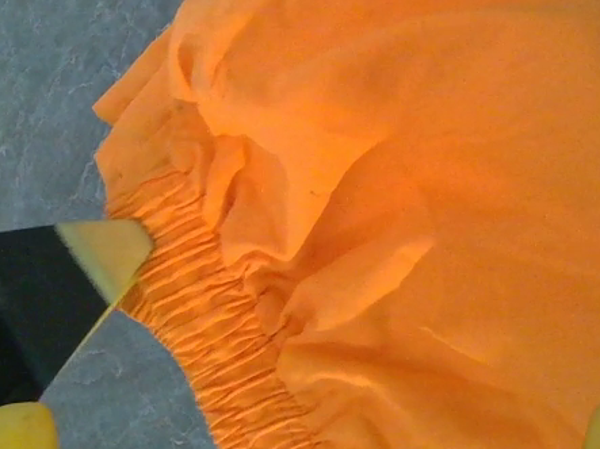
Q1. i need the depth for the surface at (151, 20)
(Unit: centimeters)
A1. 32.7 centimeters

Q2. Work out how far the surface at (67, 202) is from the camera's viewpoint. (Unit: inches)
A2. 15.8 inches

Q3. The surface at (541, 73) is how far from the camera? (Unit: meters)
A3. 0.171 meters

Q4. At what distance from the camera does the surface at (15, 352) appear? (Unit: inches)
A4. 7.0 inches

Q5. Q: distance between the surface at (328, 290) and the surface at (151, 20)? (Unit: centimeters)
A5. 22.0 centimeters

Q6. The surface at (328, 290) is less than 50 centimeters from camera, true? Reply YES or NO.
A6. YES

